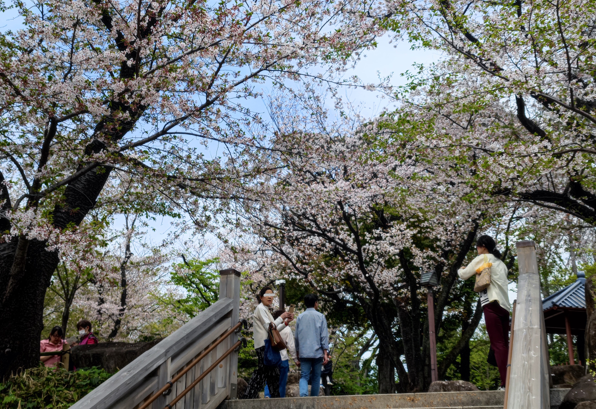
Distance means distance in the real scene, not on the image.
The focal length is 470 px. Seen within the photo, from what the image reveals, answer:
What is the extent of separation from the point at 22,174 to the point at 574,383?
26.4 ft

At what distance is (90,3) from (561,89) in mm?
9019

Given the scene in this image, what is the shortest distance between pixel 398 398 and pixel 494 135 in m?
9.67

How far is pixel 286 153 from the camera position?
8.81m

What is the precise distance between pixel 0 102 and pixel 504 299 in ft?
23.0

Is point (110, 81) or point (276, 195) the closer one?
point (110, 81)

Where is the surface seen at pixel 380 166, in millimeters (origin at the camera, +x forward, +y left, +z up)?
(14367, -2495, 1147)

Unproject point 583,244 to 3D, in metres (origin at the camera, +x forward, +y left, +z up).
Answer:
(14.13, -8.54, -1.18)

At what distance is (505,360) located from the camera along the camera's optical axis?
517 cm

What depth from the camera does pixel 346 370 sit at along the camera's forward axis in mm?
26375

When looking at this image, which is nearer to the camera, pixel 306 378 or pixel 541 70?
pixel 306 378

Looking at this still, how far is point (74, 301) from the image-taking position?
902 inches

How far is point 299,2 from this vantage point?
7.90 meters

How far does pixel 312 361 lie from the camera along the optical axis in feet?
21.9

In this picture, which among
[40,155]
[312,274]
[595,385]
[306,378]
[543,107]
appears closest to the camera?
[595,385]

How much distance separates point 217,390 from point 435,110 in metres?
9.73

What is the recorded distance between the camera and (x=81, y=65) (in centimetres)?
673

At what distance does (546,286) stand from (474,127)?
548 inches

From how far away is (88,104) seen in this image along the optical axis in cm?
638

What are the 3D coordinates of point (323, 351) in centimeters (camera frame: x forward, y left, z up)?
(676, -37, -210)

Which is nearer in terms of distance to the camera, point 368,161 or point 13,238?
point 13,238

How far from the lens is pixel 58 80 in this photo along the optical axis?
6.71 m

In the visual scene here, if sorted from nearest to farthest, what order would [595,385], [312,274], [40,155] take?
[595,385], [40,155], [312,274]
